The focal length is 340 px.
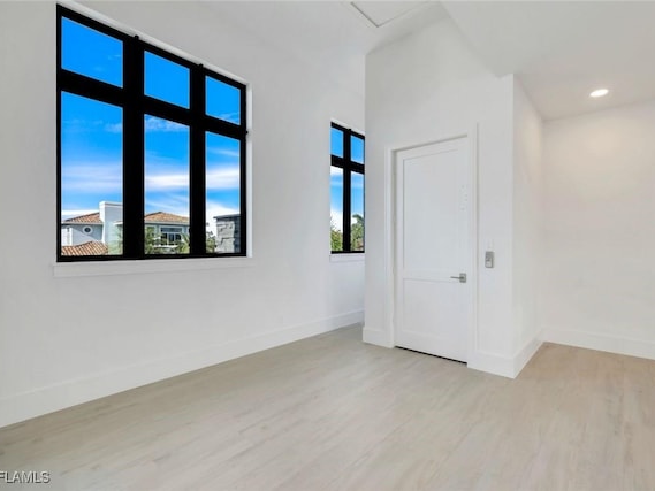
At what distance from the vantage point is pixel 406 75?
152 inches

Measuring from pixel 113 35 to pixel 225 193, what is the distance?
1.63 metres

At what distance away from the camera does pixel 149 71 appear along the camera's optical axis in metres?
3.20

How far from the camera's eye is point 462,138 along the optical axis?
3.46 metres

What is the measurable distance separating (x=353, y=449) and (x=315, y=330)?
101 inches

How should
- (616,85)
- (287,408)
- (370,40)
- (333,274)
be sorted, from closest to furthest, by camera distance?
(287,408) → (616,85) → (370,40) → (333,274)

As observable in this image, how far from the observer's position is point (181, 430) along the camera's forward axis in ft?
7.62

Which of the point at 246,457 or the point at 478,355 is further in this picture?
the point at 478,355

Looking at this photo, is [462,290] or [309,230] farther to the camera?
[309,230]

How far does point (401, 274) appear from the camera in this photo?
3993 mm

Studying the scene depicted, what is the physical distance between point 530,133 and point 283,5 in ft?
9.49

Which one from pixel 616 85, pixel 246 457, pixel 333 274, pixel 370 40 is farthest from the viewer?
pixel 333 274

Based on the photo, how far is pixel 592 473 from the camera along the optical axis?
1826mm

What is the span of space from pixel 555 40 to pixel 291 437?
11.3ft

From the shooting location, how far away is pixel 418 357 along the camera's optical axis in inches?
145

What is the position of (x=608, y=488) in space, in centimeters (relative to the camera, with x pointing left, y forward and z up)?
(-145, 171, -125)

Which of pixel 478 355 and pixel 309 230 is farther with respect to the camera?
pixel 309 230

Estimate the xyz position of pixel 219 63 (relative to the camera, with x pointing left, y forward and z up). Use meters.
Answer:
(1.13, 3.63, 1.90)

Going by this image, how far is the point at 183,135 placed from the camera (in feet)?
11.4

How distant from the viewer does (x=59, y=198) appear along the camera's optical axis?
2.72 meters

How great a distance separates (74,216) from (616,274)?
5.44 m

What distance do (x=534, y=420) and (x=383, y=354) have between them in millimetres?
1644

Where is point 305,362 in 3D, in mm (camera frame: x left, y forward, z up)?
(222, 3574, -1222)
